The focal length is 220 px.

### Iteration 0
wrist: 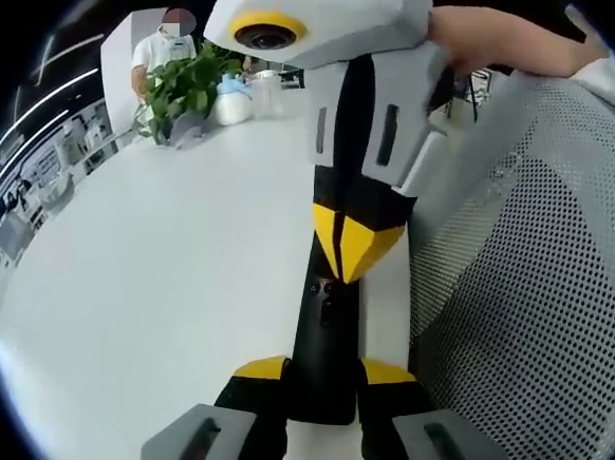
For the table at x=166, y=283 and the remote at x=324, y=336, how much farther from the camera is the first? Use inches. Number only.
1.8

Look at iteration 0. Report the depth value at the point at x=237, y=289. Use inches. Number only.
6.8


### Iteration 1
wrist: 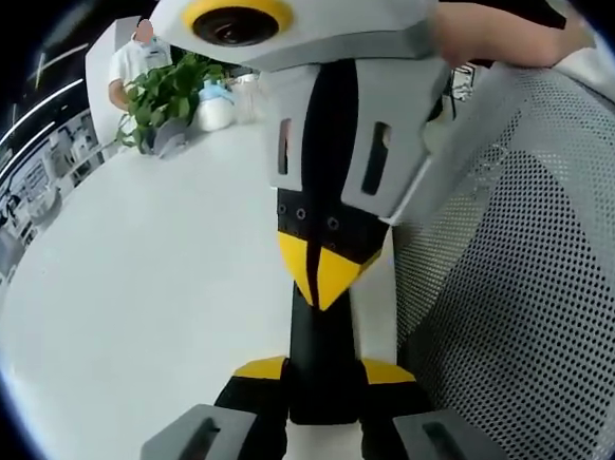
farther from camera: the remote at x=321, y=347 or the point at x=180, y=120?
point at x=180, y=120

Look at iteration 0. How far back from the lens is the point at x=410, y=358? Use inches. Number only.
5.1

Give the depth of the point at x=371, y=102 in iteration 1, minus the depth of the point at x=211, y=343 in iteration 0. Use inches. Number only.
-2.8

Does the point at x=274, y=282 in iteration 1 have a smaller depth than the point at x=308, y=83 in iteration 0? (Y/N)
N

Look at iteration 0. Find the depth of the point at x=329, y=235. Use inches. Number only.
5.2

